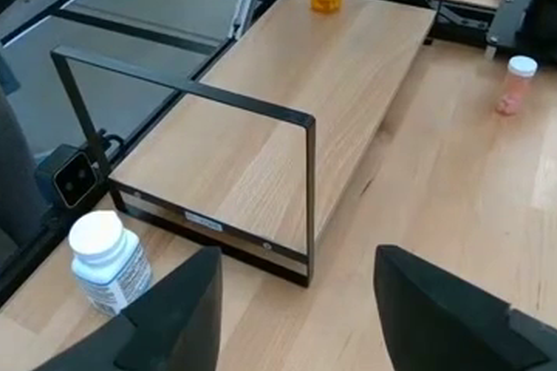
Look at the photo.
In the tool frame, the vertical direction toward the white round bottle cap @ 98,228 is down.
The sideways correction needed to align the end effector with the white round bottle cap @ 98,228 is 13 centimetres to the left.
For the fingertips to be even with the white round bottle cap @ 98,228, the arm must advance 24 centimetres.
